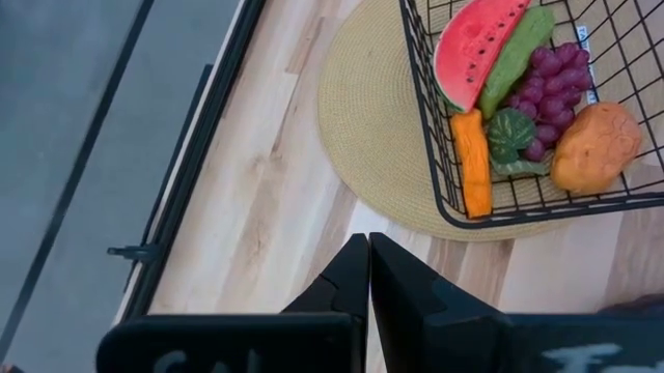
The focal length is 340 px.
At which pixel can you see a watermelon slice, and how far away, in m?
(472, 52), 0.349 m

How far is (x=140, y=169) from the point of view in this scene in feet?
5.372

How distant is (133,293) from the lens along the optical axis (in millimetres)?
441

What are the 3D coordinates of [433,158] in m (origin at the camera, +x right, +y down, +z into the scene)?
(0.076, -0.025, 0.262)

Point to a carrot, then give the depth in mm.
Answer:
(472, 164), 344 mm

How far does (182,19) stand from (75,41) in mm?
734

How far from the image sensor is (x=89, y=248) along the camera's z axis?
162.8cm

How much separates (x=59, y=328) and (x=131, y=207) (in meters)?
0.665

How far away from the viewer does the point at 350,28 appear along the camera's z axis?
0.451 meters

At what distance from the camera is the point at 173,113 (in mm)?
1649

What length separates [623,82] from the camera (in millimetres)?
352

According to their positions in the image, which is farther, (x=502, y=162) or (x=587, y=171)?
(x=502, y=162)

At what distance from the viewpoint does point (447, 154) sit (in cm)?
37.3

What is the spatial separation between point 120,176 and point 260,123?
1.544 m

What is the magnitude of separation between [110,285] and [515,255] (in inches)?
69.59

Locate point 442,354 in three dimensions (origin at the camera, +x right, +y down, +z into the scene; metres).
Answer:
(0.016, 0.025, 0.050)

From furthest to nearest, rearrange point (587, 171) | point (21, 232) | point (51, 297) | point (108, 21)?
1. point (108, 21)
2. point (21, 232)
3. point (51, 297)
4. point (587, 171)

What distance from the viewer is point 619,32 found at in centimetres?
36.3

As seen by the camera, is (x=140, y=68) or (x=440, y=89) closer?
(x=440, y=89)
